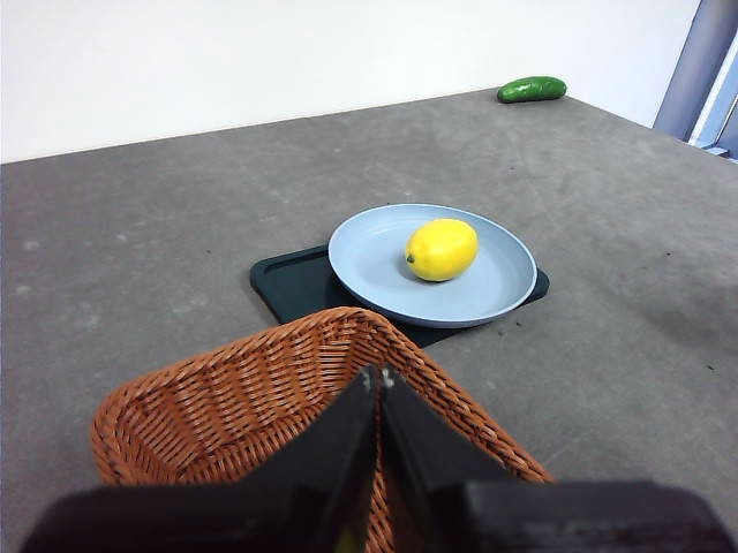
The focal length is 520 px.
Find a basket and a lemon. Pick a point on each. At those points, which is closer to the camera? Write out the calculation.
Basket: at (232, 403), depth ≈ 34.3 cm
Lemon: at (441, 249), depth ≈ 49.2 cm
Depths: 34.3 < 49.2
Answer: basket
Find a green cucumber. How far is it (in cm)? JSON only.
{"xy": [531, 88], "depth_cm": 99.3}
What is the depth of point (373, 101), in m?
0.903
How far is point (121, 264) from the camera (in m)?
0.503
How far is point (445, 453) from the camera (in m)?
0.087
